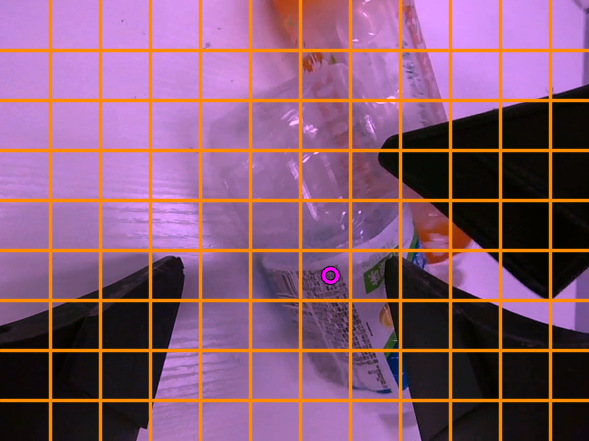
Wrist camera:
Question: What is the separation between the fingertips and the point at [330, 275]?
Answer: approx 2.1 cm

